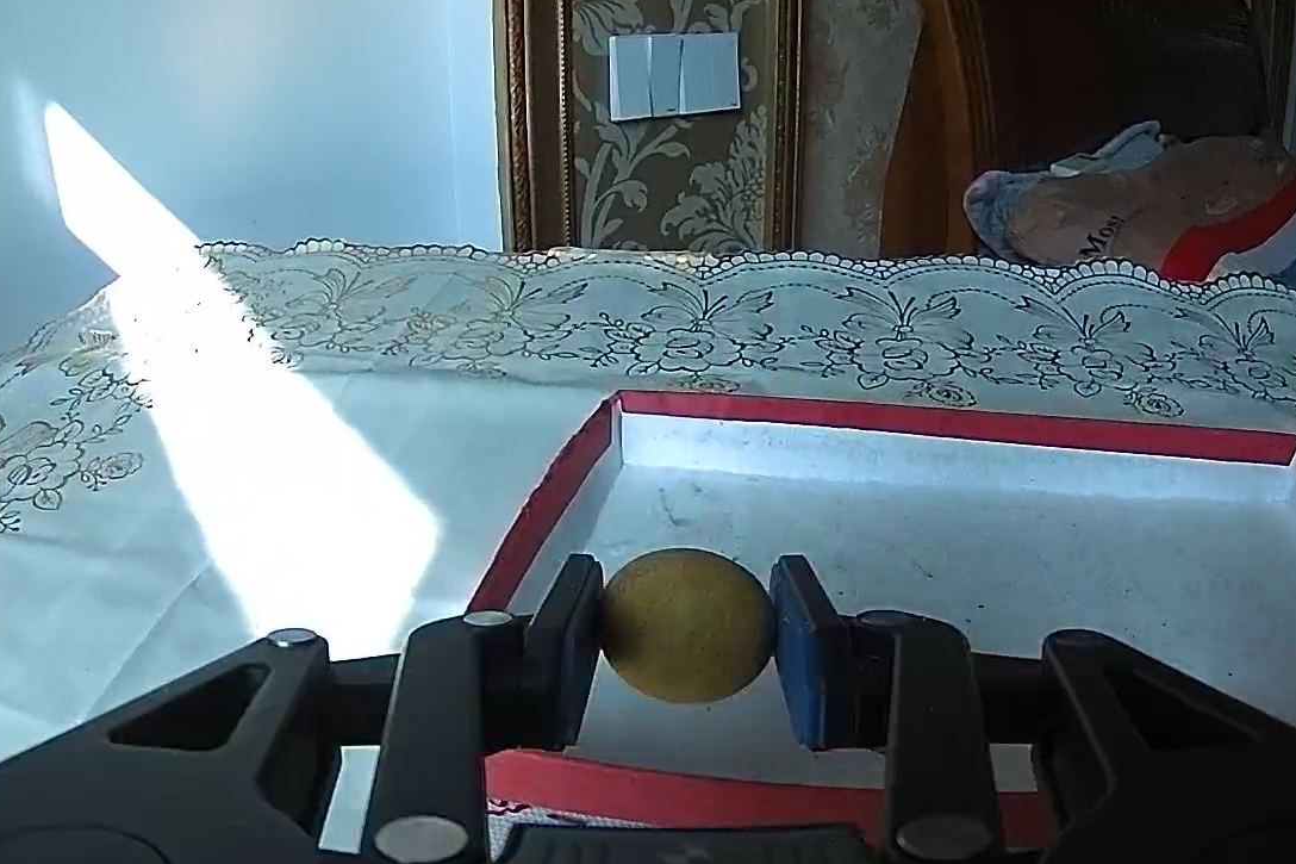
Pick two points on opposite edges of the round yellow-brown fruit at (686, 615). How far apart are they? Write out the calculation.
True size ≈ 2.5 cm
Edges: (686, 548), (686, 703)
Size in pixels = 703 − 548 = 155 px
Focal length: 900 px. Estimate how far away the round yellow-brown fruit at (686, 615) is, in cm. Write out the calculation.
Distance = focal length × true size ÷ size in pixels = 900 × 2.5 ÷ 155 = 14.5 cm
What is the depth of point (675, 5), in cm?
90.8
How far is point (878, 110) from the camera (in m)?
1.235
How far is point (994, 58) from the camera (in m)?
1.181
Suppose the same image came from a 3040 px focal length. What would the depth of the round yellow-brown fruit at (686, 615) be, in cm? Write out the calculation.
Distance = focal length × true size ÷ size in pixels = 3040 × 2.5 ÷ 155 = 49.0 cm
